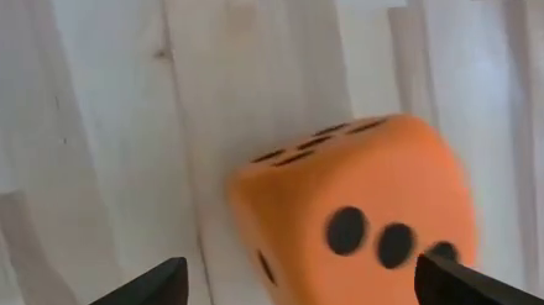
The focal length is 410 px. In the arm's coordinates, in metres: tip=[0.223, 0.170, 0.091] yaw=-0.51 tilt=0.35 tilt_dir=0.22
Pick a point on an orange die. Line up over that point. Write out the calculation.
Orange die: at (356, 251)
Spot straight below the gripper: (281, 253)
Gap right in the picture ≈ 0.026 m
Gap up in the picture ≈ 0.000 m
Picture right, in the arm's axes = (cos(yaw), sin(yaw)) = (cos(-0.51), sin(-0.51)) = (0.873, -0.488)
Picture up, in the arm's axes = (-sin(yaw), cos(yaw)) = (0.488, 0.873)
Move = gap right · picture right + gap up · picture up = 0.026 · (0.873, -0.488) + 0.000 · (0.488, 0.873) = (0.023, -0.013) m
Goal = tip + move = (0.223, 0.170) + (0.023, -0.013) = (0.246, 0.157) m
Length of the move = √(0.023² + (-0.013)²) = 0.026 m
Lined up before moving (within 0.02 m)? 0.026 ≥ 0.02, so no
